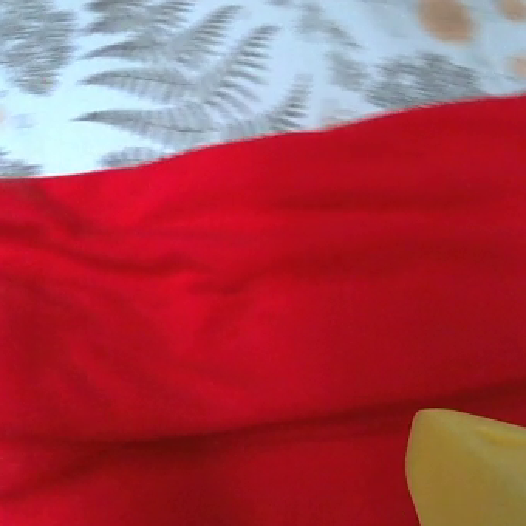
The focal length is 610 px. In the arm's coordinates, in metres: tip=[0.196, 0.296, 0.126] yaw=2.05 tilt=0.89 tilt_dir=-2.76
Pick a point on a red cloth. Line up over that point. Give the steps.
Red cloth: at (325, 308)
Where the gripper would land: (136, 473)
Gap right in the picture: about 0.066 m
Gap up in the picture: about 0.054 m
Picture right, in the arm's axes = (cos(yaw), sin(yaw)) = (cos(2.05), sin(2.05)) = (-0.461, 0.887)
Picture up, in the arm's axes = (-sin(yaw), cos(yaw)) = (-0.887, -0.461)
Move = gap right * picture right + gap up * picture up = 0.066 * (-0.461, 0.887) + 0.054 * (-0.887, -0.461) = (-0.078, 0.034) m
New position = tip + move = (0.196, 0.296) + (-0.078, 0.034) = (0.118, 0.330) m
Distance to move = sqrt((-0.078)^2 + 0.034^2) = 0.085 m
Lined up already (within 0.02 m)? 0.085 >= 0.02, so no
